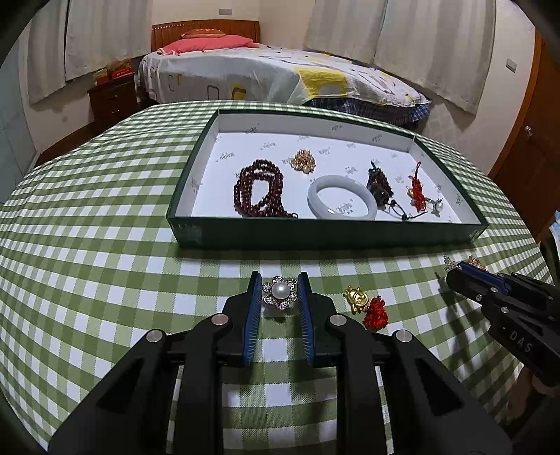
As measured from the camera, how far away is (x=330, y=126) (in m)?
0.295

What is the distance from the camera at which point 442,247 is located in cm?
18.4

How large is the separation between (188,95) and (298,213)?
103.4 centimetres

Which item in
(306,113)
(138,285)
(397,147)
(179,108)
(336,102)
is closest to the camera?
(138,285)

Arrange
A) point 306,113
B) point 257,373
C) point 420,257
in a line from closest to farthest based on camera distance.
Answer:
point 257,373 → point 420,257 → point 306,113

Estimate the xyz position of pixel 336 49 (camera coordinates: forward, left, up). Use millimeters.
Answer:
(1418, -507, 1597)

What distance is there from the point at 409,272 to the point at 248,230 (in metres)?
0.140

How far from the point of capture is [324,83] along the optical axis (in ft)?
1.666

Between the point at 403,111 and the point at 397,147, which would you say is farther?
the point at 403,111

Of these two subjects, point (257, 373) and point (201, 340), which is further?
point (257, 373)

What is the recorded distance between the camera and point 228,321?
0.246ft

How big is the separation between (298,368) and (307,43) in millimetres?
2441

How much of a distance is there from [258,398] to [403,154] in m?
0.390

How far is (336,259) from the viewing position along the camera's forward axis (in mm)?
164

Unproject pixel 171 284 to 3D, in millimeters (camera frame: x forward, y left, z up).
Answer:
(134, 76, -41)

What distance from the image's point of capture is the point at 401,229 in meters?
0.153

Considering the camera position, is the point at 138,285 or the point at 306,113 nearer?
the point at 138,285

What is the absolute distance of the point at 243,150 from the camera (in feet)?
0.835

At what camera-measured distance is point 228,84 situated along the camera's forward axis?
2.042 feet

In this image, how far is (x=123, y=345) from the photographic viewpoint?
0.316 feet

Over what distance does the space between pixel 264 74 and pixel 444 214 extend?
56.2 centimetres

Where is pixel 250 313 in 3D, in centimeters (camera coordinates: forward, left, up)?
(8.3, 1.2, -3.6)

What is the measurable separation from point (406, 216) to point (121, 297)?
0.899ft
